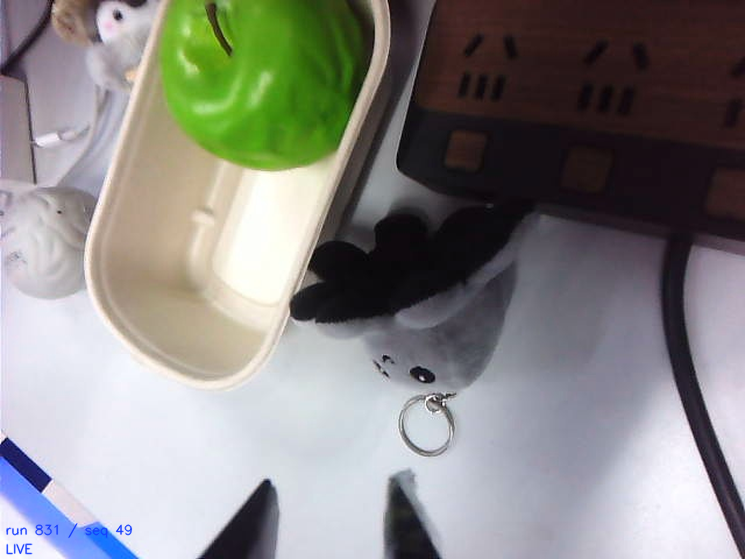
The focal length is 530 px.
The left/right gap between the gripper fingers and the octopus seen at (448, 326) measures 3.0 centimeters right.
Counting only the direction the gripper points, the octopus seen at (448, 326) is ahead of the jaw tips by 7.7 centimeters.
